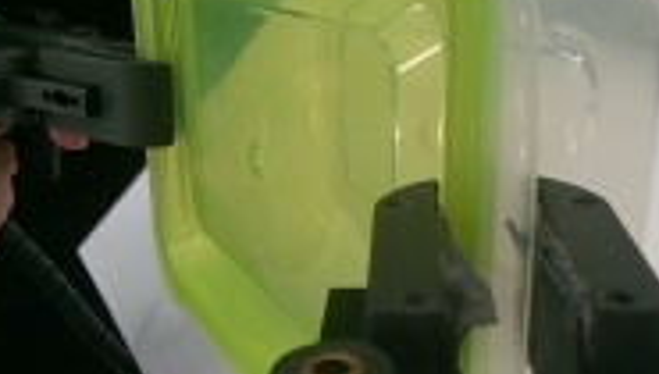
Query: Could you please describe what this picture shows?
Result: The picture shows a close-up of a see-through yellow-green plastic item beside a clear plastic one, with black gripper parts around them and part of a hand at the left edge.
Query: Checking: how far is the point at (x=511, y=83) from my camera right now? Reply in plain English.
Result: The point at (x=511, y=83) sits about 8.6 centimeters away.
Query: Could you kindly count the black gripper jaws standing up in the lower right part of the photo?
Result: There are two black gripper jaws there.
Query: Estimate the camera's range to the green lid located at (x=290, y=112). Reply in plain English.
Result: About 18.2 centimeters from the camera.
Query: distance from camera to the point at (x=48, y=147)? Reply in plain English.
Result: Estimated at 26.9 centimeters.
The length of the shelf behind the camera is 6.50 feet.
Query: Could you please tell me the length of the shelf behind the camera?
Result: The shelf behind the camera is 6.50 feet long.
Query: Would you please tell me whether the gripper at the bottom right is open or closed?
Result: The gripper is open, with a gap between its jaws.
